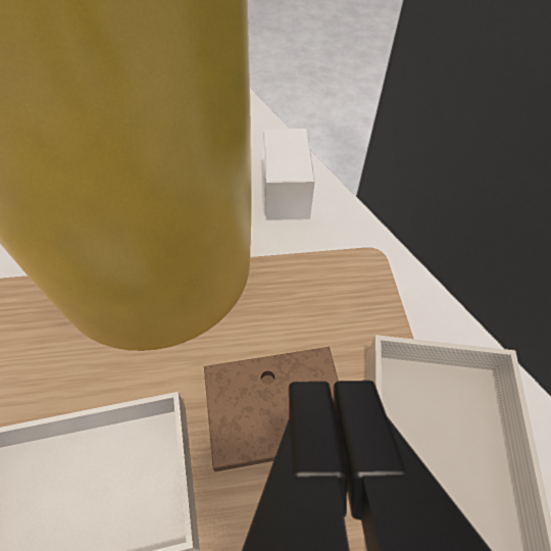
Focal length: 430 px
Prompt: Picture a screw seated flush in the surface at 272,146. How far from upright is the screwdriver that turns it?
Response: 0°

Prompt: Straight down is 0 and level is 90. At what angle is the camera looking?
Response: 34°

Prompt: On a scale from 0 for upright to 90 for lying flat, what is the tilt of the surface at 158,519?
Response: 90°

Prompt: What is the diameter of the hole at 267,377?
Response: 0.7 cm

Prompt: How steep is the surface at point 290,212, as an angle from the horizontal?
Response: 90°

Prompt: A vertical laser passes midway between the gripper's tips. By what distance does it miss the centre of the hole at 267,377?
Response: 4.3 cm

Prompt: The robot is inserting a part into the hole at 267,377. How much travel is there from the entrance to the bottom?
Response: 0.6 cm

